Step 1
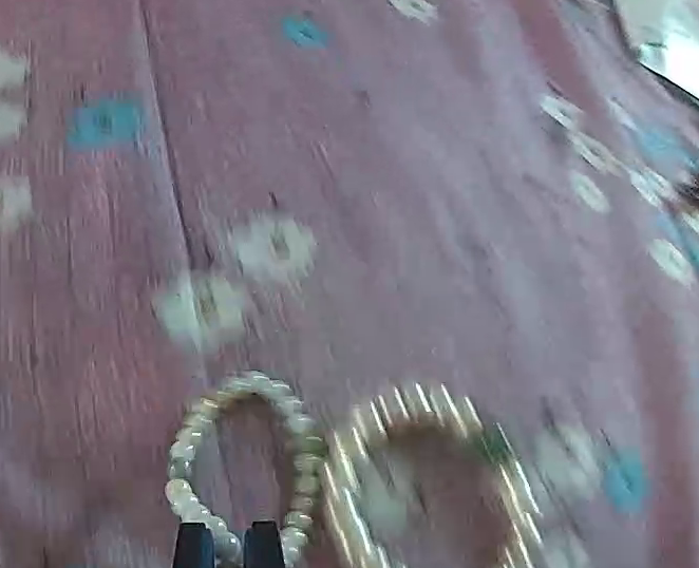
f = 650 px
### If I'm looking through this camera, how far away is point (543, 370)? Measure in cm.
22.3 cm

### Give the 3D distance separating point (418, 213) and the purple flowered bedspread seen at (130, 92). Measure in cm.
11.2 cm

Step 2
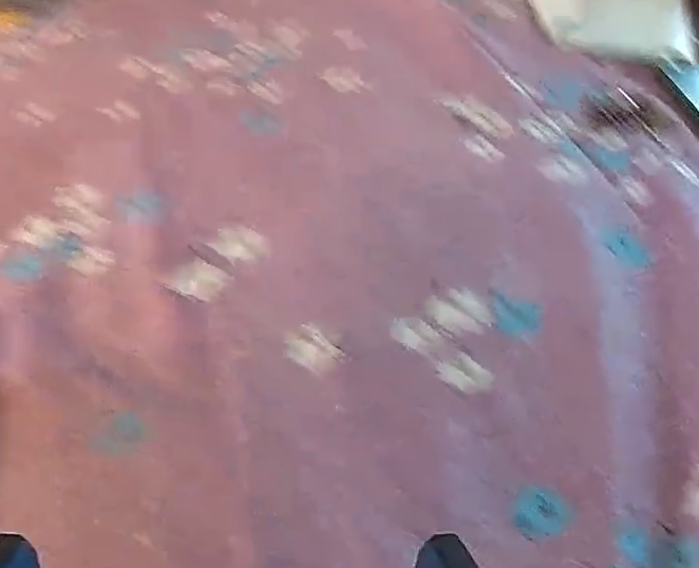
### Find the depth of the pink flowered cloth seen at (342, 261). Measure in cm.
33.1 cm

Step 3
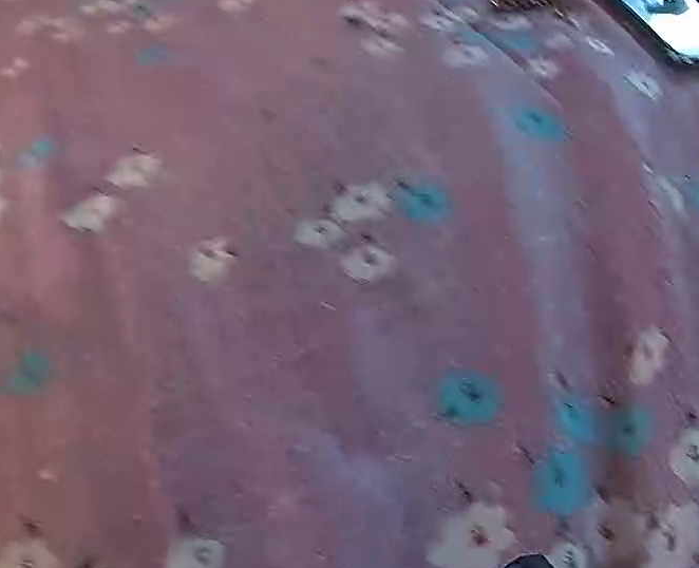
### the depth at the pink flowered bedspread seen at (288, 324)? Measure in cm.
25.2 cm

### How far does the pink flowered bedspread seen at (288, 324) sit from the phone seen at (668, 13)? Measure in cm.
35.2 cm

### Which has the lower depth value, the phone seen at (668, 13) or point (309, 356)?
Point (309, 356)

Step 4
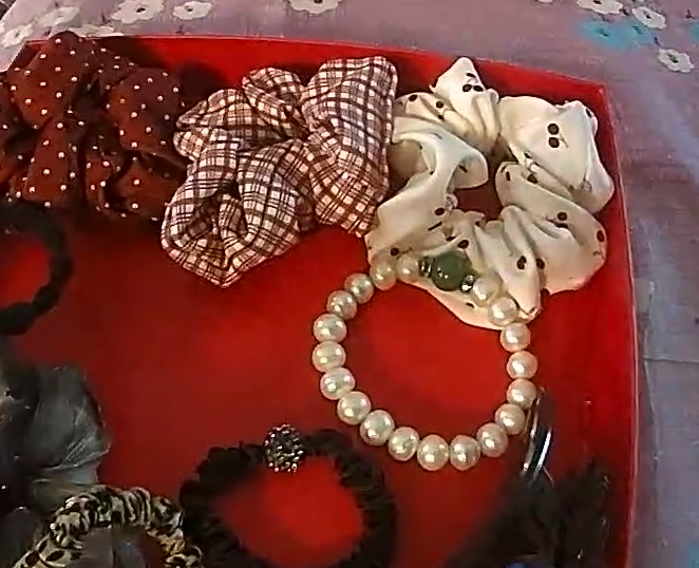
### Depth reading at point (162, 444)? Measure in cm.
18.5 cm

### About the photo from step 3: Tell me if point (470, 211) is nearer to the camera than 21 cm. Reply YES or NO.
NO

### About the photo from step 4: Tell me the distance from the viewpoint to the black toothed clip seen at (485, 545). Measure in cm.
14.2 cm

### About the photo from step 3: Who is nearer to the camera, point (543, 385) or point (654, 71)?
Point (543, 385)

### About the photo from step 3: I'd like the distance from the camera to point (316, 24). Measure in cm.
39.5 cm

